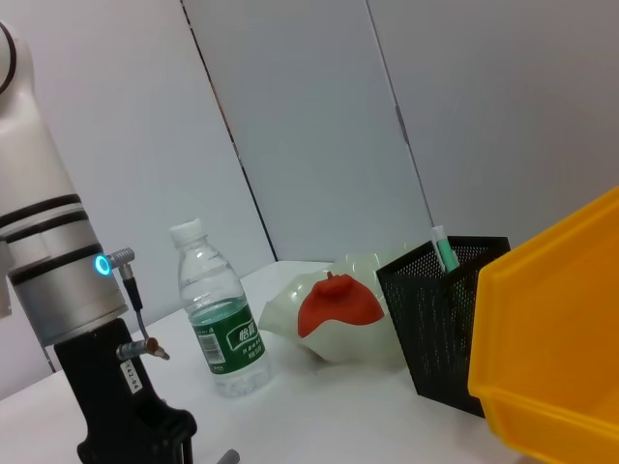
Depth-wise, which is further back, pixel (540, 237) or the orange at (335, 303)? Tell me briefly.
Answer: The orange at (335, 303) is farther.
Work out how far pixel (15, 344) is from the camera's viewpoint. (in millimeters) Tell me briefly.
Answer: 862mm.
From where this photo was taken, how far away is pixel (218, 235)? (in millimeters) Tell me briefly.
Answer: 1018mm or so.
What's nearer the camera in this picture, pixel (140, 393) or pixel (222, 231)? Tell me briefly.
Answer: Pretty sure it's pixel (140, 393).
